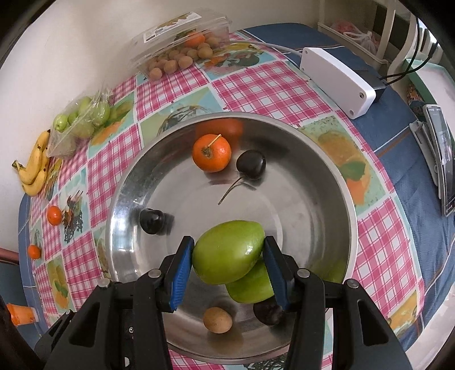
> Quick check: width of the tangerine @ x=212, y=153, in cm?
3.7
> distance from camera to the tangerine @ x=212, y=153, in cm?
15.2
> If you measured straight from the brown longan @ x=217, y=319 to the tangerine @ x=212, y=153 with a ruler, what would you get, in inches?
5.7
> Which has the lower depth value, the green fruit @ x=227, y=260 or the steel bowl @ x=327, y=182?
green fruit
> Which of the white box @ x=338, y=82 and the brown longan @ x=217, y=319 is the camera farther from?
white box
